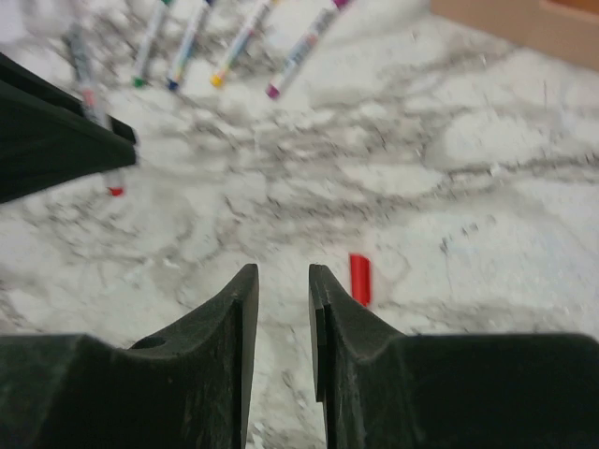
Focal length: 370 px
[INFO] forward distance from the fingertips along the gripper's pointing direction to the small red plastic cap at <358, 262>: 0.068 metres.
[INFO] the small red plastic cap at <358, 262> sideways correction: 0.050 metres right.
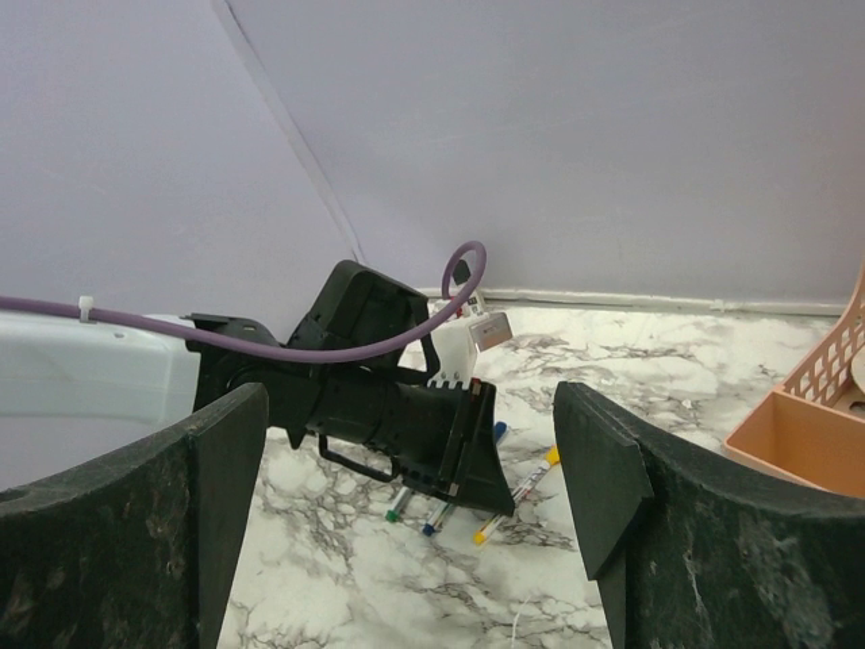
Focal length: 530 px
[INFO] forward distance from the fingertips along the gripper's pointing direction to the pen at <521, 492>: 0.110 metres.
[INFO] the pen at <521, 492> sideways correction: 0.087 metres right.
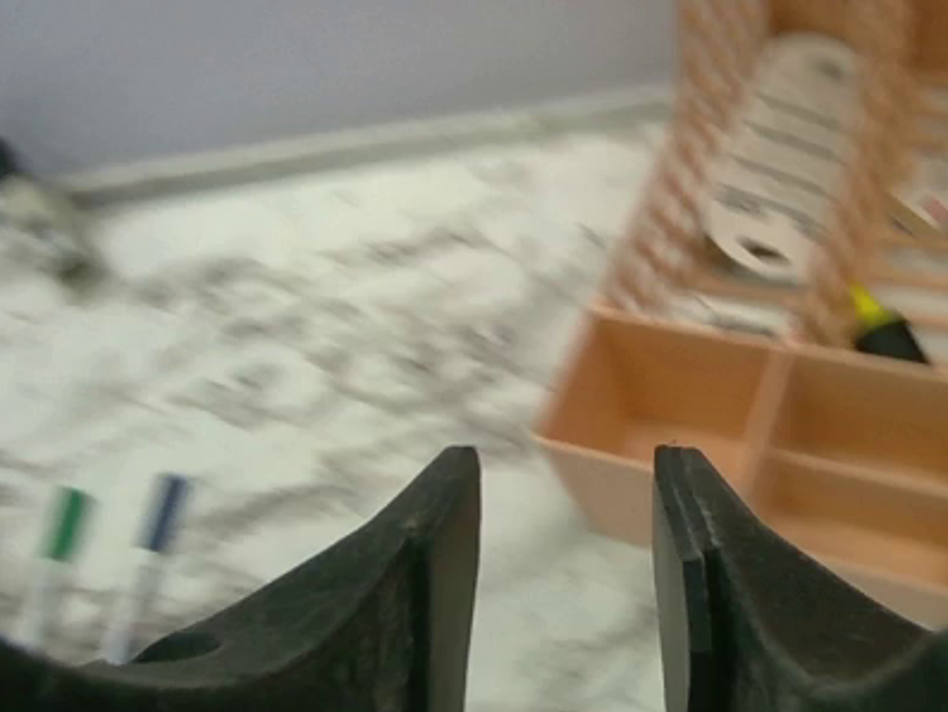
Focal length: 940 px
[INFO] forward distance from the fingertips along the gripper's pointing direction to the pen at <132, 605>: 0.118 metres.
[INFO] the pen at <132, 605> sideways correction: 0.227 metres left.
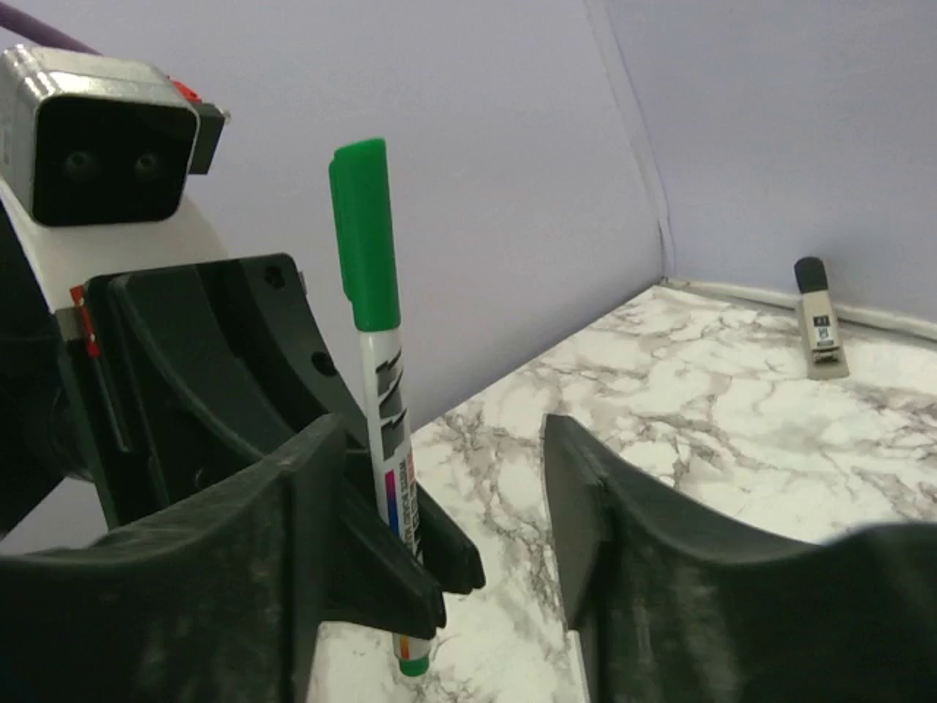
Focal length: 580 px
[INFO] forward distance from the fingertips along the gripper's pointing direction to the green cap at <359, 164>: 0.029 metres.
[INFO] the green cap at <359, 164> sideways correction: 0.017 metres left.
